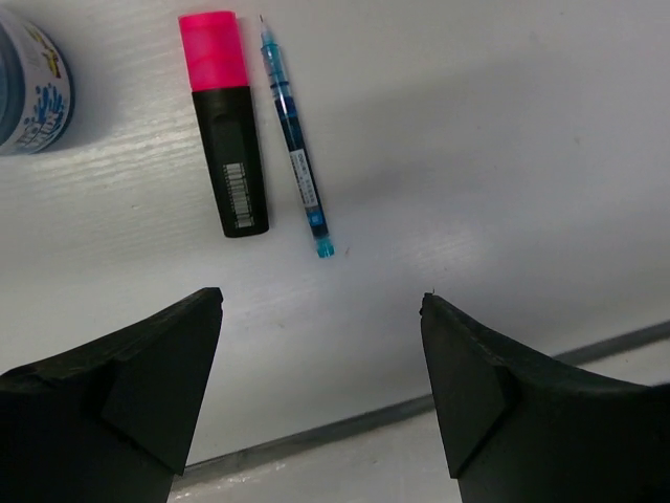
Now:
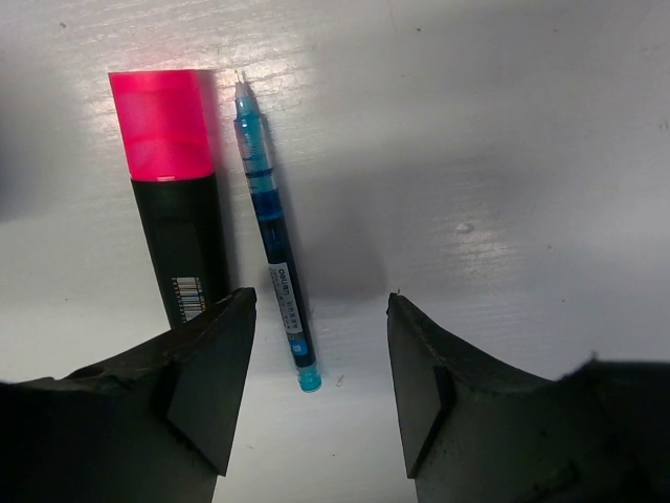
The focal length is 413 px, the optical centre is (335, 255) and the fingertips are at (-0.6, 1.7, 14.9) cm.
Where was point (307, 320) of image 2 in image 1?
[321, 199]
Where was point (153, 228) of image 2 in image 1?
[208, 126]
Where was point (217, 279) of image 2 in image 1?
[254, 165]
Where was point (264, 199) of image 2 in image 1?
[283, 103]
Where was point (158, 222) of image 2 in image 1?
[214, 120]
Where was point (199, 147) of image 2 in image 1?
[239, 65]
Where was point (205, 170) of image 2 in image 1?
[244, 81]
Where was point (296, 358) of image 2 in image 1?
[313, 228]
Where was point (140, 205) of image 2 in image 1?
[198, 110]
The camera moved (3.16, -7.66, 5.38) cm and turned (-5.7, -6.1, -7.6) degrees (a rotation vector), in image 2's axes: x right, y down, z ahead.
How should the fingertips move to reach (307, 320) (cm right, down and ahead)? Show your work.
In image 1: (321, 199)
Lens distortion: small
With the camera's turn undone = (321, 199) rotated by (5.7, 6.1, 7.6) degrees = (376, 158)
Disparity in y = 158 - 320 = -162 px
Pixels from centre = 158 - 255 = -97 px
Depth = (focal length * move down - pixels from centre * move ahead) / disparity = (413 * (-7.66) - (-97) * 5.38) / (-162) = (-3163.58 - (-521.86)) / (-162) = -2641.72 / (-162) = 16.3 cm
Right of the camera = (x - centre x) * depth / focal length = (307 - 335) * 16.3 / 413 = -1.1 cm
Down from the camera = (y - centre y) * depth / focal length = (320 - 255) * 16.3 / 413 = 2.6 cm
From the fingertips = (right, down, depth) - fingertips = (-1.1, 2.6, 16.3) - (-0.6, 1.7, 14.9) = (-0.5, 0.9, 1.4) cm
Between the fingers? maybe
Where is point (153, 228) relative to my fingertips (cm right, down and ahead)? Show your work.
In image 1: (208, 126)
Lens distortion: small
With the camera's turn undone = (208, 126) rotated by (5.7, 6.1, 7.6) degrees = (272, 70)
Disparity in y = 70 - 228 = -158 px
Pixels from centre = 70 - 255 = -185 px
Depth = (focal length * move down - pixels from centre * move ahead) / disparity = (413 * (-7.66) - (-185) * 5.38) / (-158) = (-3163.58 - (-995.3)) / (-158) = -2168.28 / (-158) = 13.7 cm
Right of the camera = (x - centre x) * depth / focal length = (153 - 335) * 13.7 / 413 = -6.0 cm
Down from the camera = (y - centre y) * depth / focal length = (228 - 255) * 13.7 / 413 = -0.9 cm
From the fingertips = (right, down, depth) - fingertips = (-6.0, -0.9, 13.7) - (-0.6, 1.7, 14.9) = (-5.4, -2.6, -1.2) cm
Between the fingers? no
